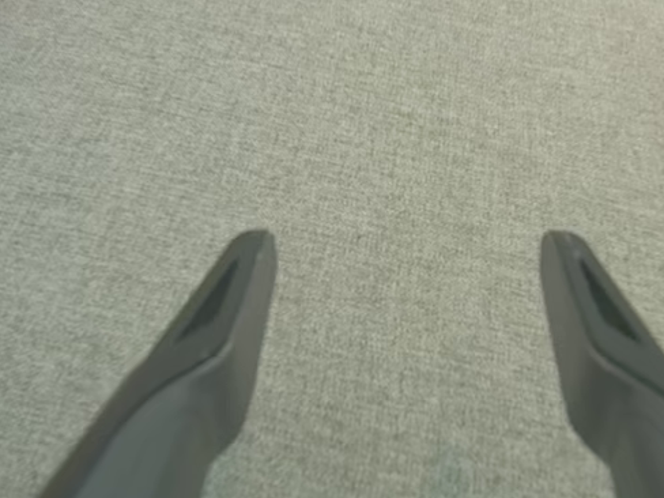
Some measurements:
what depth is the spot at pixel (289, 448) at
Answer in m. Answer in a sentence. It's roughly 0.141 metres from the lens.
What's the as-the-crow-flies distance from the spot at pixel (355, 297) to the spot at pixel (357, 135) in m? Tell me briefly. Somewhere around 0.053 metres.
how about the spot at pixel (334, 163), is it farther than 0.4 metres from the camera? no
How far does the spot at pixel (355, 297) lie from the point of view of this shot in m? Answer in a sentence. It's about 0.159 metres away.
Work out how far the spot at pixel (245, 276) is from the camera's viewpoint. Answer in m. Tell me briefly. Somewhere near 0.094 metres.
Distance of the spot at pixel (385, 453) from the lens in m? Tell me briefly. Around 0.141 metres.
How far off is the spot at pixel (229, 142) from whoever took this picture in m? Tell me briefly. Roughly 0.182 metres.
